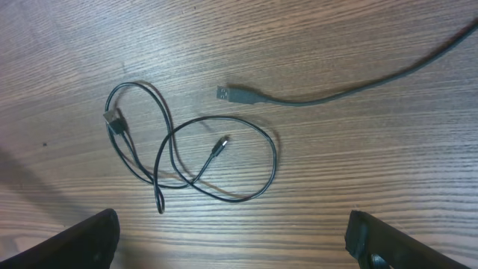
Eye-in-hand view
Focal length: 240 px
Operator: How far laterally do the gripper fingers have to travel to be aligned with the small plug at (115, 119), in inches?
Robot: 5.6 inches to the left
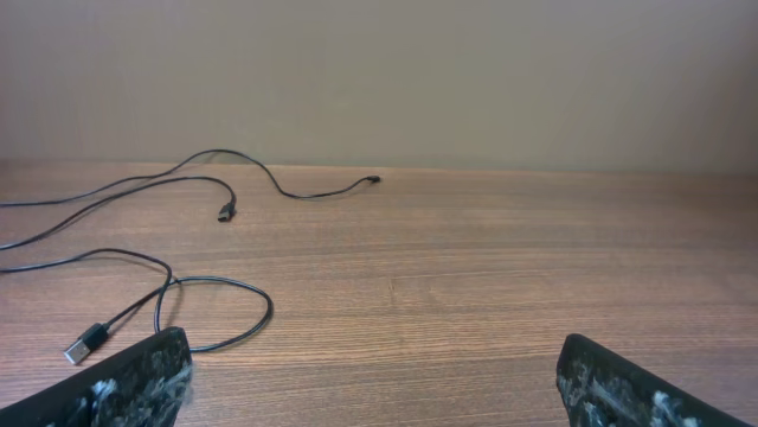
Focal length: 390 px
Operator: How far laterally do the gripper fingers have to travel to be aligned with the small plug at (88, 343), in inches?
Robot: 8.6 inches to the left
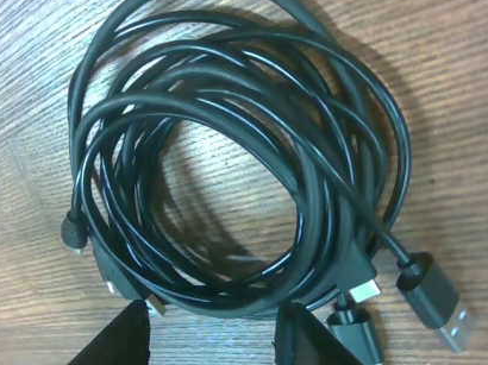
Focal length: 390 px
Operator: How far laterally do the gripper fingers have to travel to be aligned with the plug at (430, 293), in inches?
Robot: 2.3 inches to the right
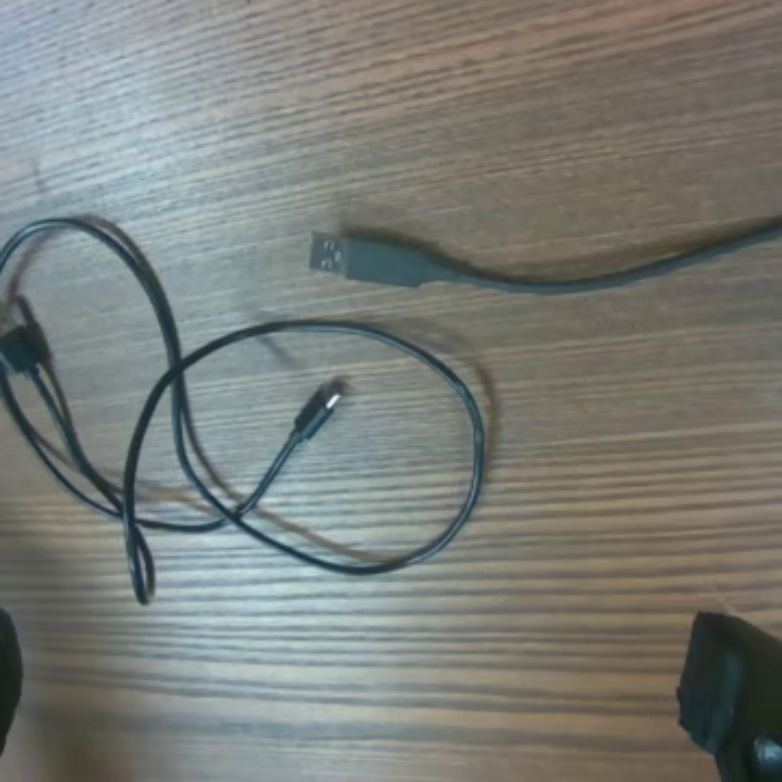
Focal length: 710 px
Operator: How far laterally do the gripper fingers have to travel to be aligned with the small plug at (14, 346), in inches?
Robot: 5.5 inches to the left
